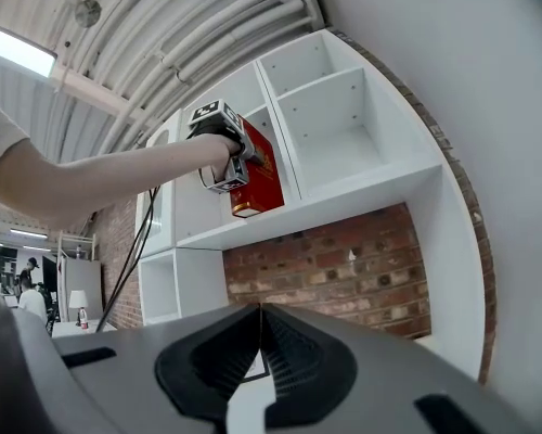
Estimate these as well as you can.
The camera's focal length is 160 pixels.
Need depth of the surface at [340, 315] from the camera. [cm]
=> 49.3 centimeters
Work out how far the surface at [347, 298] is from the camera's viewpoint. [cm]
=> 49.8 centimeters
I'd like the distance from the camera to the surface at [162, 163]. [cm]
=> 20.1 centimeters
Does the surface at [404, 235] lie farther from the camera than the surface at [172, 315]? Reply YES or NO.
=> NO
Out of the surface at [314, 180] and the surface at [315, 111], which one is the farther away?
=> the surface at [314, 180]
